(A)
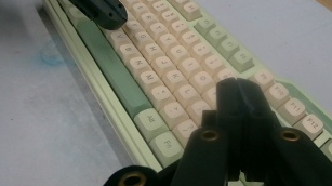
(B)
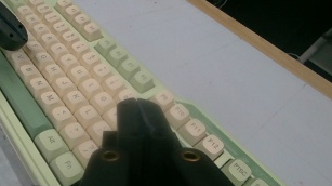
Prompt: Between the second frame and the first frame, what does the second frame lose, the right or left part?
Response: left

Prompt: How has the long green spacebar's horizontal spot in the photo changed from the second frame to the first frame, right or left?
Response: right

